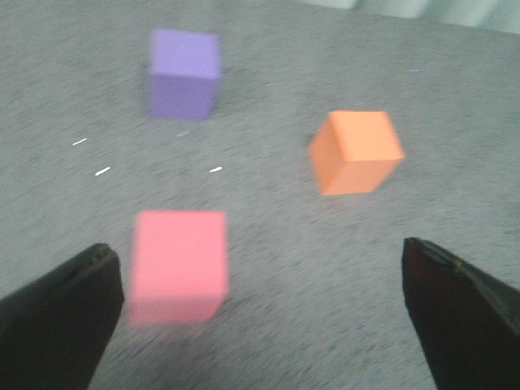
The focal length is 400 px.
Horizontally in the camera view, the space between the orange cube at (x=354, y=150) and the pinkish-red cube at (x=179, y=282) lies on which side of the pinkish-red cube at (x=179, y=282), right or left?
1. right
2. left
1. right
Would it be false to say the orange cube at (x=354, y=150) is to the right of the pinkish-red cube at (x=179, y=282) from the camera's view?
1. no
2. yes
1. no
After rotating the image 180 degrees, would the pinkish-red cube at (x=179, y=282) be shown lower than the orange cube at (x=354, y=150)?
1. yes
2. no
2. no
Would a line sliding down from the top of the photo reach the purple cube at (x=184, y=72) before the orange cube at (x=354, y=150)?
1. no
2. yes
2. yes
